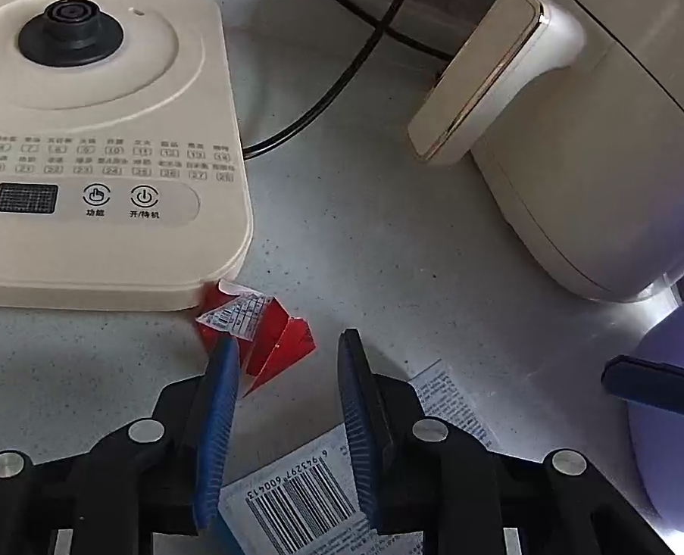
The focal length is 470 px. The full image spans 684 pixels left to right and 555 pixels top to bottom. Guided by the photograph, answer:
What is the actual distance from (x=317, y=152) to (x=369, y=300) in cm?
9.2

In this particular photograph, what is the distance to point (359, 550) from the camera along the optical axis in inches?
5.07

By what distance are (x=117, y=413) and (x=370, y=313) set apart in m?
0.114

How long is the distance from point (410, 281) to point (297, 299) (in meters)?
0.062

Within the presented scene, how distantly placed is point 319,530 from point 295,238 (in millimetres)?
129

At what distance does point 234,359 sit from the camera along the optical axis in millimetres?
111

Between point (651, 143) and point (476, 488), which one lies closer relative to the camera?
point (476, 488)

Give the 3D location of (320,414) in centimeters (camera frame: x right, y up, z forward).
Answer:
(-0.7, -5.2, 17.3)

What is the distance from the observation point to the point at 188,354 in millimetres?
163

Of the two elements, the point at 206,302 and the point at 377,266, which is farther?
the point at 377,266

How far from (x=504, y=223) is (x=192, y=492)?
0.864ft

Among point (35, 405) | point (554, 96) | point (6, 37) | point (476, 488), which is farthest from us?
point (554, 96)

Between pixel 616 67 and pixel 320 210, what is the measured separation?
0.566ft

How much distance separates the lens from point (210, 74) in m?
0.207

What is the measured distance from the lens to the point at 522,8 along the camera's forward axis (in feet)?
0.589

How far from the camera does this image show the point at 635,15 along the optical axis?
174 mm

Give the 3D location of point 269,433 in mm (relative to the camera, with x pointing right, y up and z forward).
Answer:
(-25, -57, 161)

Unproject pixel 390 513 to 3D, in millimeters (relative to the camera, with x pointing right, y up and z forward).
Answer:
(9, -40, 71)

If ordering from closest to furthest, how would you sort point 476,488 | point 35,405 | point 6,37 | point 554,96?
point 476,488 < point 35,405 < point 6,37 < point 554,96

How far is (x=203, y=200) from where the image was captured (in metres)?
0.166

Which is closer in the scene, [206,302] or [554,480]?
[554,480]

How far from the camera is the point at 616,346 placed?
0.276 m

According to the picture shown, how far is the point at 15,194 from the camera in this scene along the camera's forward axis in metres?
0.134
